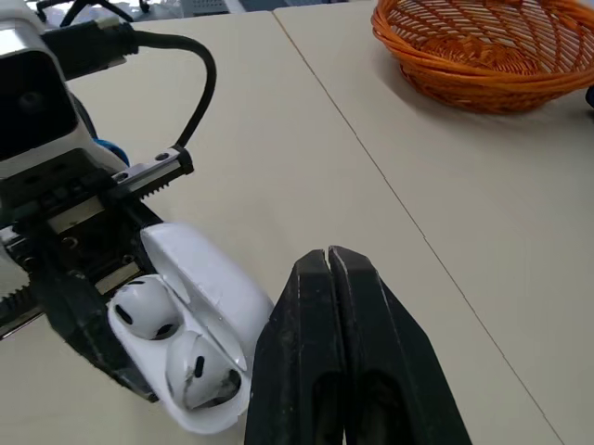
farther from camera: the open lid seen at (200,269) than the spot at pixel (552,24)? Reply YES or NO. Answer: NO.
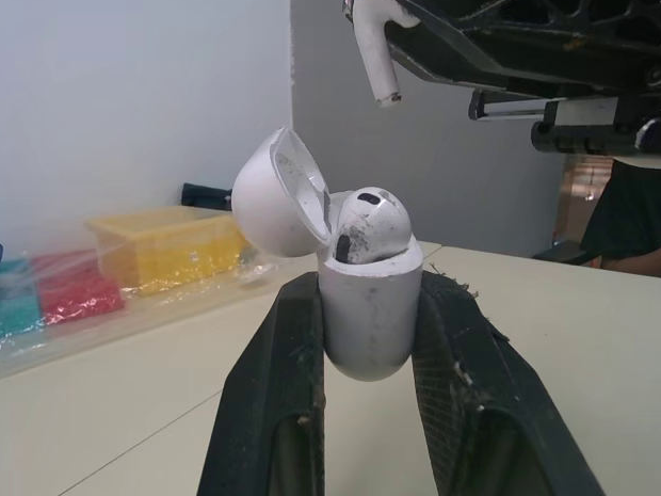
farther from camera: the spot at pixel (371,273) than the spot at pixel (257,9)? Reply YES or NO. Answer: NO.
